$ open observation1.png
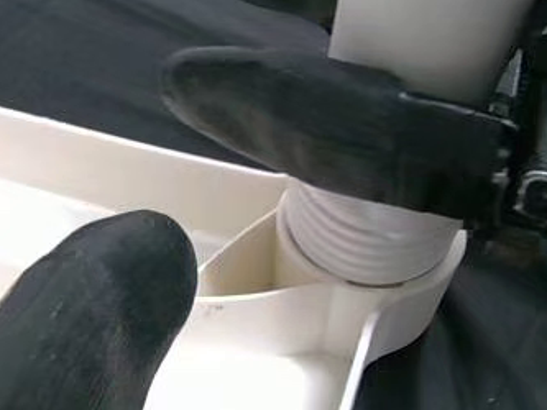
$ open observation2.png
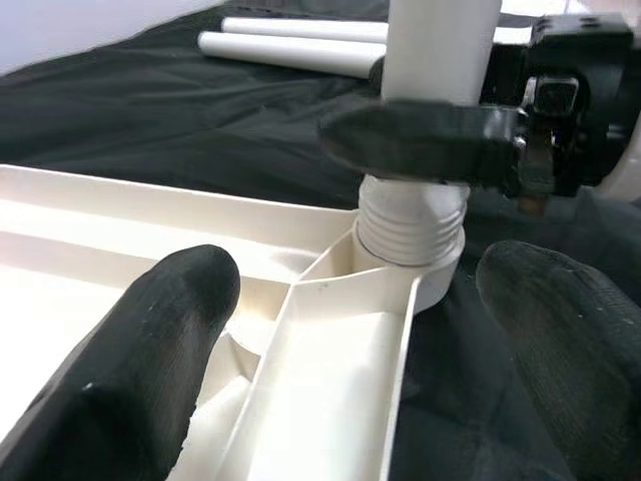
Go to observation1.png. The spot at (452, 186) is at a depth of 112 mm.
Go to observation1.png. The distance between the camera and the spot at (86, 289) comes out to 74 mm.
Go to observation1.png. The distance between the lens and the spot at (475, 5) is 106 mm.
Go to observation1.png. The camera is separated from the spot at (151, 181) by 196 mm.
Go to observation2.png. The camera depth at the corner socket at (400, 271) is 188 mm.
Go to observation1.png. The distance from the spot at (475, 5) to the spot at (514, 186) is 31 mm.
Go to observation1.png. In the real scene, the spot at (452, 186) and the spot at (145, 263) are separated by 55 mm, point to point.
